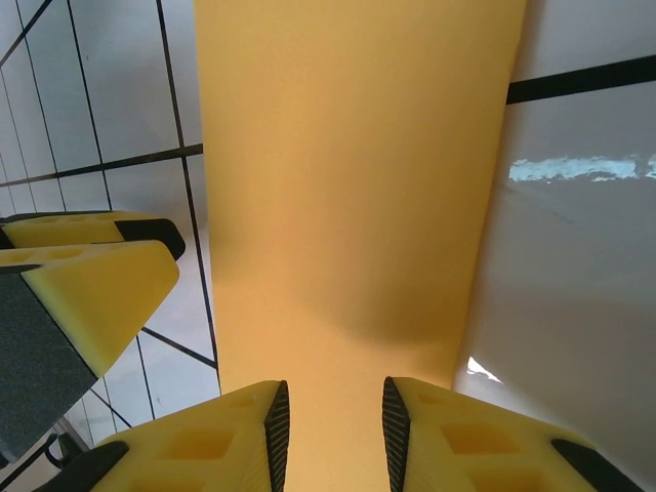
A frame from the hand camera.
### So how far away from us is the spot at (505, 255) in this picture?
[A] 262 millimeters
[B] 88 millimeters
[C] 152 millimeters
B

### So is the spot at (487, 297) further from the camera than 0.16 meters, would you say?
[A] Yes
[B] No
B

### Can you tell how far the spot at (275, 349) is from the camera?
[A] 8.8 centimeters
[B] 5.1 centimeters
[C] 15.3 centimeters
C

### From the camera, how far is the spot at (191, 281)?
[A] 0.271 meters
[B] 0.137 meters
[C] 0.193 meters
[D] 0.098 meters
C

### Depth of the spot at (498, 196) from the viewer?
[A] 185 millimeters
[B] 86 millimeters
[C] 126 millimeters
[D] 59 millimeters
B

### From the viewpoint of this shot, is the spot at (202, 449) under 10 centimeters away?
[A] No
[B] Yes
B

